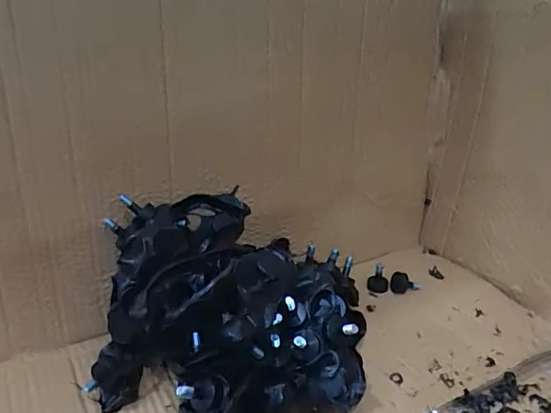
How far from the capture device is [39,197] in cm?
40.1

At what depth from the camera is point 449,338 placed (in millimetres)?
494

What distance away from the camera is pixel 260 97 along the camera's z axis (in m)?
0.516

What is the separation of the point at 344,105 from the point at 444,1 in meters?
0.190

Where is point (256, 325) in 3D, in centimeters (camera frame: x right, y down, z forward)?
(-1.4, 9.0, 35.7)

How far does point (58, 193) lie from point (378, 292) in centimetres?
37.6

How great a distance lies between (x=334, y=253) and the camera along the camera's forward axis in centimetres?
51.0

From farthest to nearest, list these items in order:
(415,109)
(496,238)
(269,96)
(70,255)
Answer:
(415,109) → (496,238) → (269,96) → (70,255)

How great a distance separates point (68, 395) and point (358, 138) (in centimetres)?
43.8

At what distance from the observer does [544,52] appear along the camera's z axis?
0.540 m

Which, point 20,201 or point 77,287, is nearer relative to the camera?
point 20,201

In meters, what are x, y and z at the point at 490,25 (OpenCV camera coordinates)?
(0.266, -0.225, 0.591)

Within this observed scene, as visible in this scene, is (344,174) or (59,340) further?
(344,174)

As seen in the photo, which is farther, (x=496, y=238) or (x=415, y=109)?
(x=415, y=109)

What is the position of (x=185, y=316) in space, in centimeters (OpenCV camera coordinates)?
(-7.0, 8.6, 36.8)

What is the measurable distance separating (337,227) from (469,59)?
10.91 inches

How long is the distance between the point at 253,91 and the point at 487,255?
361 mm

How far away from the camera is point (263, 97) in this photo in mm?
520

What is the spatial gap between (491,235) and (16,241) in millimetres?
542

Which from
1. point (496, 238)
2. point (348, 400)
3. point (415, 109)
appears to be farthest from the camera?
point (415, 109)

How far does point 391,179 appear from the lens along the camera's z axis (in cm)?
65.2

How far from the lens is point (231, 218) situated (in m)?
0.434

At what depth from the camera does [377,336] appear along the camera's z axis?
1.605 ft
